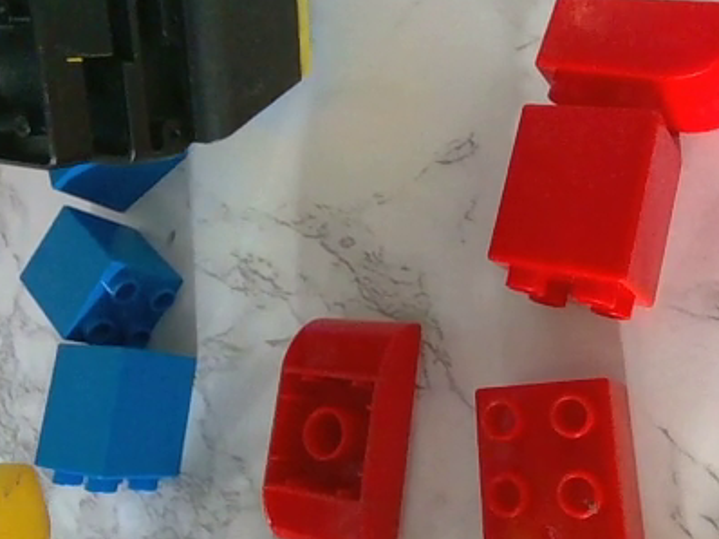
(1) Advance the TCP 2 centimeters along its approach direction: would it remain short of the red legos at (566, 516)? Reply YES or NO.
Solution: YES.
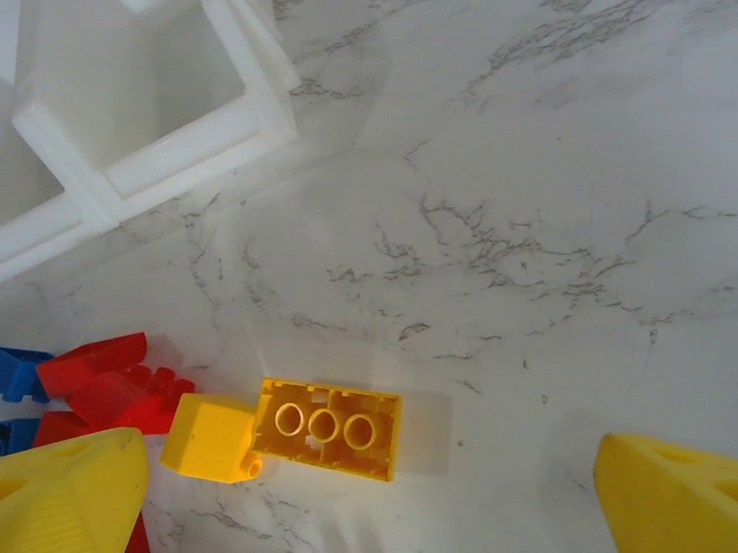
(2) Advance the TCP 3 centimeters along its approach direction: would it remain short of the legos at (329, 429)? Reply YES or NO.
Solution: YES.
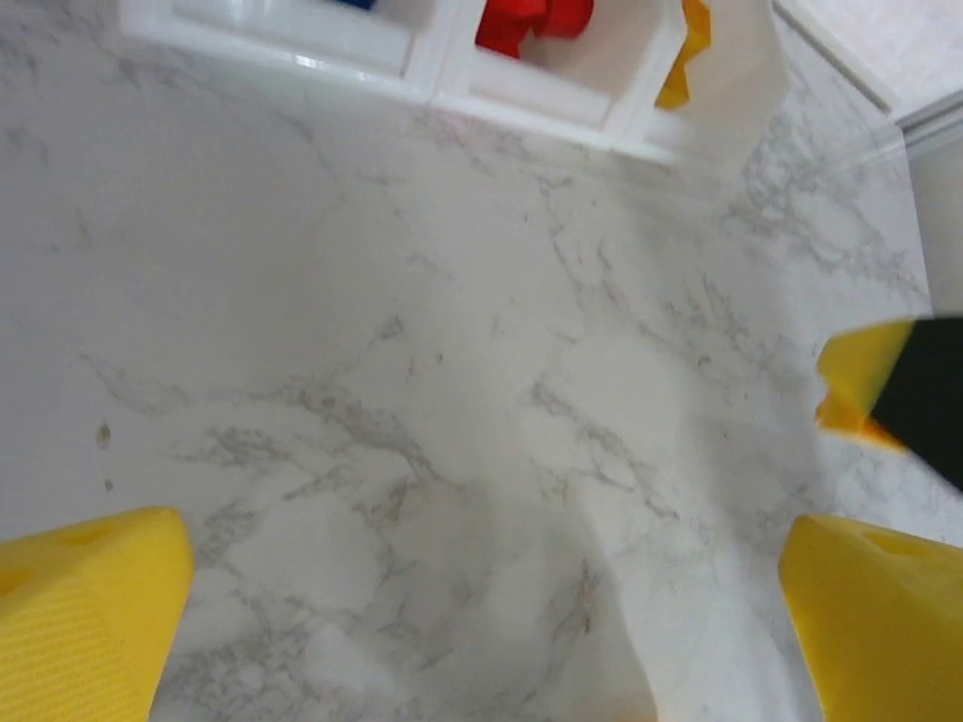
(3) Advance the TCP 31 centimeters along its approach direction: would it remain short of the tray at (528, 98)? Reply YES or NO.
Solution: NO.
